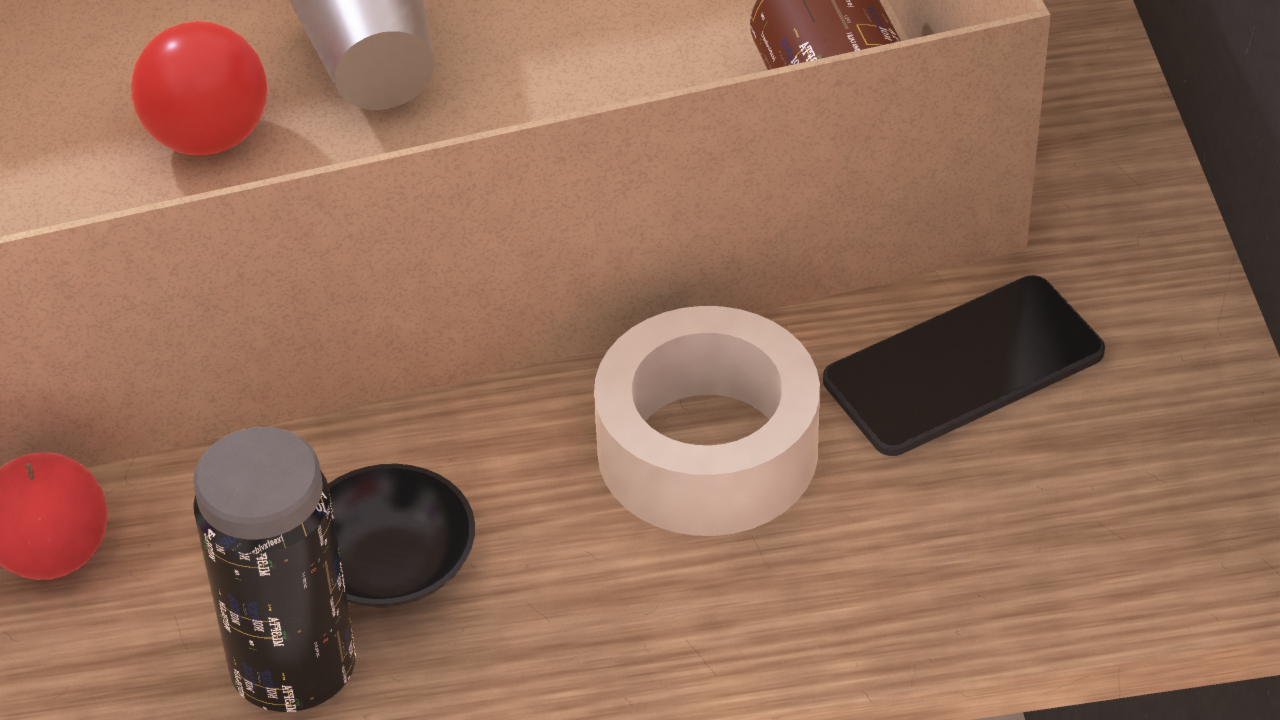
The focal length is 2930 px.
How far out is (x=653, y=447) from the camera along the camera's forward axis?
1454 mm

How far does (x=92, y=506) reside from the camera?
1.444m

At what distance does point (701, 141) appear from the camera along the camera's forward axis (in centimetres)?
147.3

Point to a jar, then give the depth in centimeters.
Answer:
(274, 568), 132.2 centimeters

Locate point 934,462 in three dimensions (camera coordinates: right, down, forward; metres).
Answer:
(0.151, 0.053, 1.505)

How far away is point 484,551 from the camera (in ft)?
4.835

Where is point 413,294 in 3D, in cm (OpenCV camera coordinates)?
(-11.5, -3.3, 149.4)

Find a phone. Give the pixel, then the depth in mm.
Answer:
[962, 365], 1538 mm

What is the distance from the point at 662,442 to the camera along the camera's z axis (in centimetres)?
145.6

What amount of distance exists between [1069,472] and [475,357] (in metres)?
0.314

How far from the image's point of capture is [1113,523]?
147.5 cm

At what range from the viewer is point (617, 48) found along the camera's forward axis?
1.720 meters

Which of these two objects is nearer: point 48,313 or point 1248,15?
point 48,313

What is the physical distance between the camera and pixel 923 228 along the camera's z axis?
156.8cm

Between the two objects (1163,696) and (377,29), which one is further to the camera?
(1163,696)

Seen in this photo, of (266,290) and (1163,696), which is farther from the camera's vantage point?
(1163,696)

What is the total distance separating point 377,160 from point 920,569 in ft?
1.102

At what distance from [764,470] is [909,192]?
18.9 centimetres

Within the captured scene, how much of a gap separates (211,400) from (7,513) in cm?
12.9
